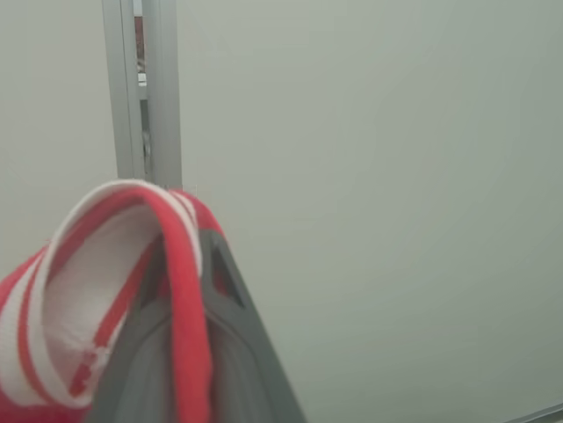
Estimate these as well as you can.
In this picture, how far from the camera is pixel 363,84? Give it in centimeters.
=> 47.8 centimetres.
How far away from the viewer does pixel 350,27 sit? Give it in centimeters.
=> 44.6 centimetres.
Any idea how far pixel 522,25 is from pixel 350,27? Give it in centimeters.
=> 22.8 centimetres.
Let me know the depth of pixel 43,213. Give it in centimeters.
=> 38.9 centimetres.
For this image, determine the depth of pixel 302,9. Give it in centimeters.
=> 41.9 centimetres.
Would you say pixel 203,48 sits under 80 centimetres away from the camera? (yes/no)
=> Yes.
